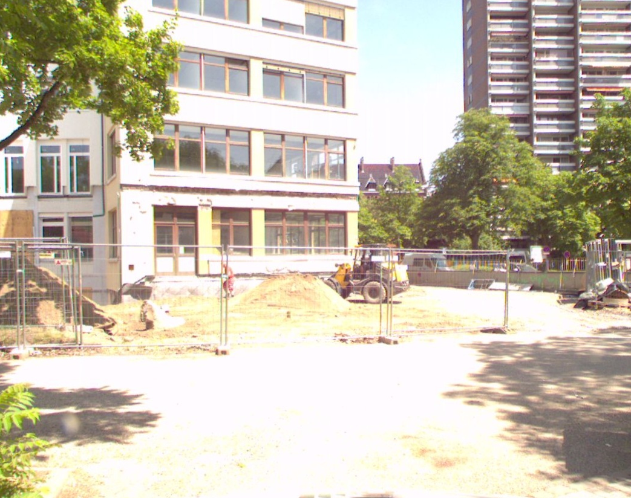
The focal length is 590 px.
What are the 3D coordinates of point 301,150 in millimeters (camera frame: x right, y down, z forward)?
(-732, -5429, 33191)

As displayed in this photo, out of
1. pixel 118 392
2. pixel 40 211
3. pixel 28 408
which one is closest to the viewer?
pixel 28 408

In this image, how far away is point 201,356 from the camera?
10.7m

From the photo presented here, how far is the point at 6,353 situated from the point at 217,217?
20768mm

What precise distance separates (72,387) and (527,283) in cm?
3050

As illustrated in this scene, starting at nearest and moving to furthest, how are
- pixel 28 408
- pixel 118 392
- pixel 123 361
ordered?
pixel 28 408 → pixel 118 392 → pixel 123 361

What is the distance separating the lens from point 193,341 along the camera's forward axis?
12586mm

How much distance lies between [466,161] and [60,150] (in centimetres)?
2976

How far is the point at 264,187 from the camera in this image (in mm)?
31900

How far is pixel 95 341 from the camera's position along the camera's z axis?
38.9 ft

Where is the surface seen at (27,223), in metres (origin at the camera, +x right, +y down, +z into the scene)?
(-16.36, -1.41, 34.22)

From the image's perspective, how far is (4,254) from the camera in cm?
1033

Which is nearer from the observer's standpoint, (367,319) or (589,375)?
(589,375)

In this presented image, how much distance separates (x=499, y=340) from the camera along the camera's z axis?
1251cm

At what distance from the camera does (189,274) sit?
3028 cm

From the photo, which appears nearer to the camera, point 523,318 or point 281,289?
point 523,318

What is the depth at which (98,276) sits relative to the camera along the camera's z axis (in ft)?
112

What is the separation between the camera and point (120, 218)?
28661mm

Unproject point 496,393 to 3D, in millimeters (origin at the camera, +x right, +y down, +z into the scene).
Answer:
(2248, 1774, 7121)

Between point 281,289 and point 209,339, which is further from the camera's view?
point 281,289

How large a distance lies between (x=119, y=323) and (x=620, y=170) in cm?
2671

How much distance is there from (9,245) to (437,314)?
13.1 m

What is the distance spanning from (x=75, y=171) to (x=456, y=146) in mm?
24773
